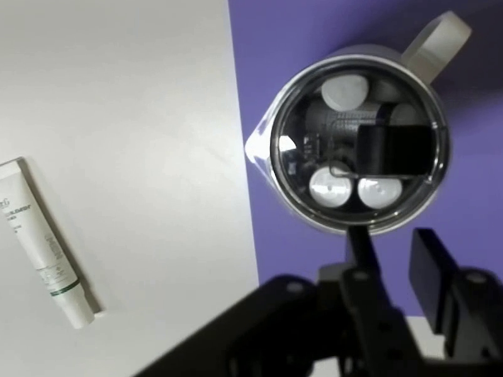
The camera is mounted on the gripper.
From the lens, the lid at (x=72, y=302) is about 0.38 metres away.
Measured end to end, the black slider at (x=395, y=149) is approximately 0.04 metres.
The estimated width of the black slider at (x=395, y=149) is 0.02 metres.
